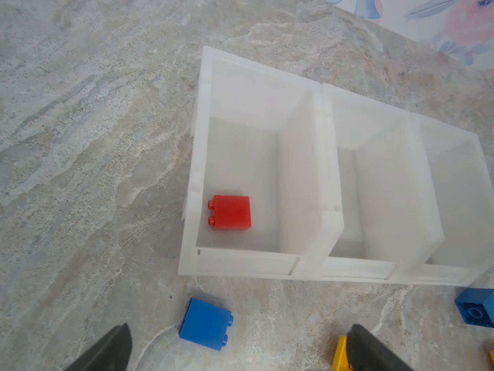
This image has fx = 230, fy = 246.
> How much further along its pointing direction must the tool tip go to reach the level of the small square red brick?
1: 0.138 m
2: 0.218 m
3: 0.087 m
1
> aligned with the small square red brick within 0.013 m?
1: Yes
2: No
2
